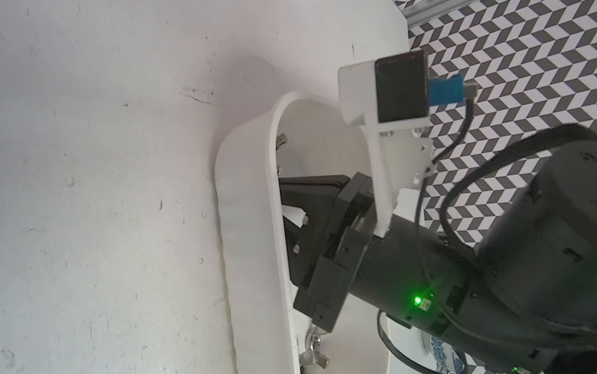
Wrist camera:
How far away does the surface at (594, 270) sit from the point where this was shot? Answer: 0.150 metres
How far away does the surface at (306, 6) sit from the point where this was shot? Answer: 0.378 metres
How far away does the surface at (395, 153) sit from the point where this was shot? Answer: 0.202 metres
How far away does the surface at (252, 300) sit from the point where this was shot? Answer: 0.215 metres
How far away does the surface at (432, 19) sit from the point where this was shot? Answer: 0.755 metres
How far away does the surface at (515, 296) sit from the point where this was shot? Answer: 0.178 metres
